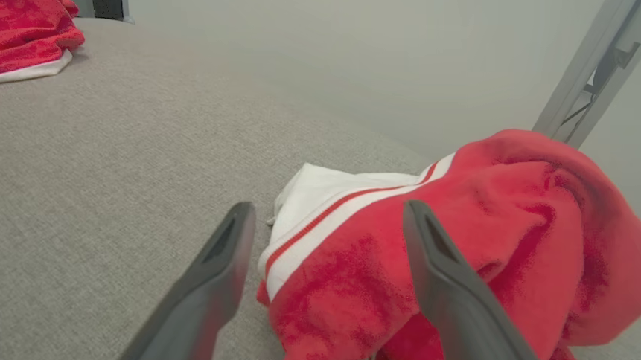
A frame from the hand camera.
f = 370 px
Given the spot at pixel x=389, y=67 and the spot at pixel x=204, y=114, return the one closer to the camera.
The spot at pixel x=204, y=114.
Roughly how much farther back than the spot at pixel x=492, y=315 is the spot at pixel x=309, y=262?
63 mm.
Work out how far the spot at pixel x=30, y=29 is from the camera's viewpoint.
326 mm.
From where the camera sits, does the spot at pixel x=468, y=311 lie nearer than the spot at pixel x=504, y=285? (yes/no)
Yes.
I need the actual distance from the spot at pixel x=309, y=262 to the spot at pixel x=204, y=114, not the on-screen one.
239 mm.
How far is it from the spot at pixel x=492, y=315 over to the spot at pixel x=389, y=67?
614 mm.
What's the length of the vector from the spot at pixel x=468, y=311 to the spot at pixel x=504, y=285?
70 mm.
